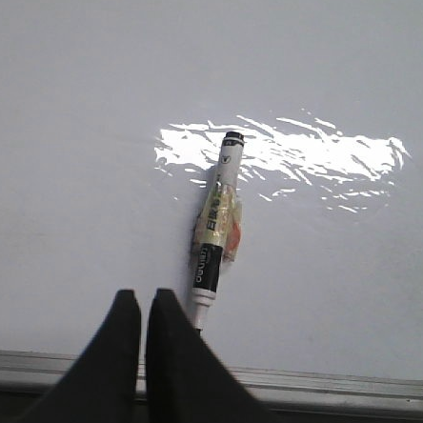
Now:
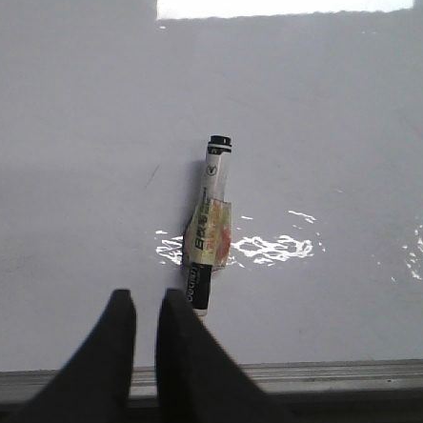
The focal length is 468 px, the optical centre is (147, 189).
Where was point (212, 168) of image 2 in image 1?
[226, 157]
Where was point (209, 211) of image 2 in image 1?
[222, 194]
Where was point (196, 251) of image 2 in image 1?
[208, 232]
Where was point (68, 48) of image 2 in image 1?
[101, 59]
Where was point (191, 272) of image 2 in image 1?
[201, 253]
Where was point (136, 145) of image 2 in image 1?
[154, 142]
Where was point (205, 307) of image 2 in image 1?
[214, 289]
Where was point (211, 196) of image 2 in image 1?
[224, 182]
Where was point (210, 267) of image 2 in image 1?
[220, 249]
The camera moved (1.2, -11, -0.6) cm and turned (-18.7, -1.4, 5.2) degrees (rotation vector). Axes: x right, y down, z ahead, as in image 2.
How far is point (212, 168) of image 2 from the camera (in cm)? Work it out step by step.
In image 1: (226, 157)
Lens distortion: small
With the camera's turn undone = (226, 157) rotated by (18.7, 1.4, -5.2) degrees = (234, -15)
Disparity in y = -15 − 168 = -183 px
Pixels from centre = -15 − 189 = -204 px
Depth = (focal length × move down − pixels from centre × move ahead) / disparity = (468 × (-11) − (-204) × (-0.6)) / (-183) = (-5148 − 122.4) / (-183) = -5270.4 / (-183) = 28.8 cm
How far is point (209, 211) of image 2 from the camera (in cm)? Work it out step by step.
In image 1: (222, 194)
Lens distortion: small
With the camera's turn undone = (222, 194) rotated by (18.7, 1.4, -5.2) degrees = (231, 28)
Disparity in y = 28 − 211 = -183 px
Pixels from centre = 28 − 189 = -161 px
Depth = (focal length × move down − pixels from centre × move ahead) / disparity = (468 × (-11) − (-161) × (-0.6)) / (-183) = (-5148 − 96.6) / (-183) = -5244.6 / (-183) = 28.7 cm
